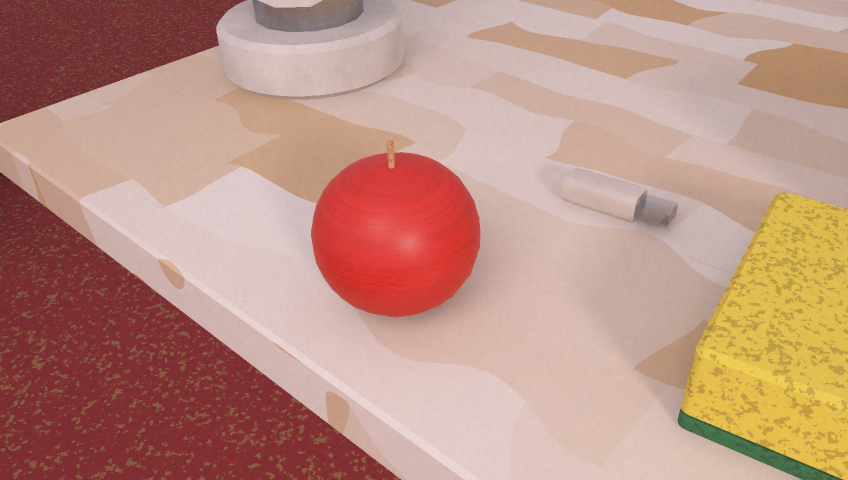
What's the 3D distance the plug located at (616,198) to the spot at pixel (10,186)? 196.7 cm.
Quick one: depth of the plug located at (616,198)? 32.8 cm.
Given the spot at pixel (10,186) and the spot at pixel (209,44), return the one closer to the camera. The spot at pixel (10,186).
